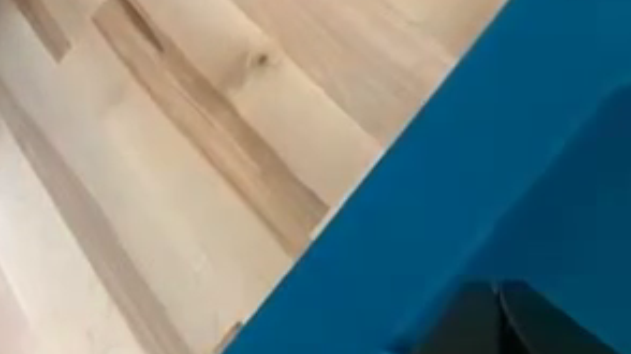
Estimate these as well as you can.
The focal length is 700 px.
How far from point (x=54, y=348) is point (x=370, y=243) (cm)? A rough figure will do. ~20 cm.
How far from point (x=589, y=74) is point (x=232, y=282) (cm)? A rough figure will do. ~16 cm.
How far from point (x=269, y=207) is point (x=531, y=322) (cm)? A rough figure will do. ~20 cm.
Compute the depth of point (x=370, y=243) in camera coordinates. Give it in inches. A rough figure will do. ~8 in.
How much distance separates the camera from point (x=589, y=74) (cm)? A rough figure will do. ~21 cm.
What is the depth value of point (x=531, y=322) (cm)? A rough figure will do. ~8 cm.
